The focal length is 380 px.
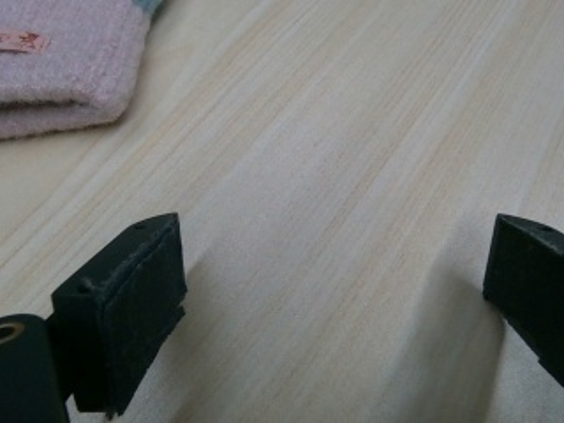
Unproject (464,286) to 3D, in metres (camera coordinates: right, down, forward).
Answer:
(0.050, 0.020, 0.101)

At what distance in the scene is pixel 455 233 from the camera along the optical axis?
109 millimetres

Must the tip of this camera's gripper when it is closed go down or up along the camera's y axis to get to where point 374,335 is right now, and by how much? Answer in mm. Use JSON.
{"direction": "down", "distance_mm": 25}

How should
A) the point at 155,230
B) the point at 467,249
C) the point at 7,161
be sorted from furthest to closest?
the point at 7,161
the point at 467,249
the point at 155,230

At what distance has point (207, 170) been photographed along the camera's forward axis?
12.2 centimetres

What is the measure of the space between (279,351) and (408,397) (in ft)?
0.11

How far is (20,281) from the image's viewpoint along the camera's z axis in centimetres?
10.7

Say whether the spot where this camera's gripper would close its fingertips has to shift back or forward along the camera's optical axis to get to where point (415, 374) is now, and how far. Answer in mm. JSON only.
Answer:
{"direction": "back", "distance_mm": 20}

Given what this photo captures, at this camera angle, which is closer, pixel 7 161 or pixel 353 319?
pixel 353 319

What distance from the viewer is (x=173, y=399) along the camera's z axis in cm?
9.2

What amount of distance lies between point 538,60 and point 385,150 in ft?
0.26

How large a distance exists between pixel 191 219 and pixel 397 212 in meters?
0.06

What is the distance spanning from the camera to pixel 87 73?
0.12 metres

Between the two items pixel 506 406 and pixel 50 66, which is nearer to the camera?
pixel 506 406

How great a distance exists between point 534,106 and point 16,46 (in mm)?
173

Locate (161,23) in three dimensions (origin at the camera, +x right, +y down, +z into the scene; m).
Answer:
(-0.049, -0.077, 0.157)

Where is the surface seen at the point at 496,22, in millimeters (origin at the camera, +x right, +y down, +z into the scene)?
(89, -79, 153)

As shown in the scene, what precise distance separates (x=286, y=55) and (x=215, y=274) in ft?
0.29

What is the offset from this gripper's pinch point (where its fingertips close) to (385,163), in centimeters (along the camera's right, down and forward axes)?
(1.7, -2.2, 0.9)

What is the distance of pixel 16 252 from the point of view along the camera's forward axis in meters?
0.11

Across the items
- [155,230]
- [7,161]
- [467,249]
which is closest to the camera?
[155,230]

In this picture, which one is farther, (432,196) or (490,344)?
(432,196)

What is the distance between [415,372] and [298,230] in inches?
1.89

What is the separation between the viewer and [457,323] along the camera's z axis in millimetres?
97

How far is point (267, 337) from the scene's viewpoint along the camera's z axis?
9.7 cm

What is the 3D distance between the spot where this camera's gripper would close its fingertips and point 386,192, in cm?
2.1

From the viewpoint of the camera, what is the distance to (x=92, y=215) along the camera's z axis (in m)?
0.12
